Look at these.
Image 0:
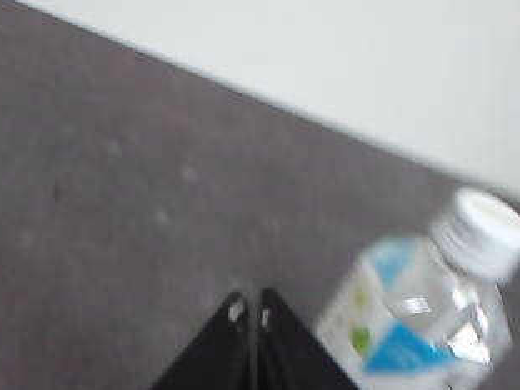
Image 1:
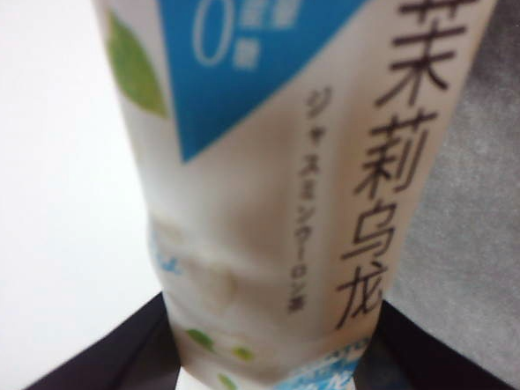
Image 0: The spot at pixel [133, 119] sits 0.63 m from the camera.
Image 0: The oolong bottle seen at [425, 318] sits 0.27 m from the camera.
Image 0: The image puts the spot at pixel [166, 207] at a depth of 0.55 m.
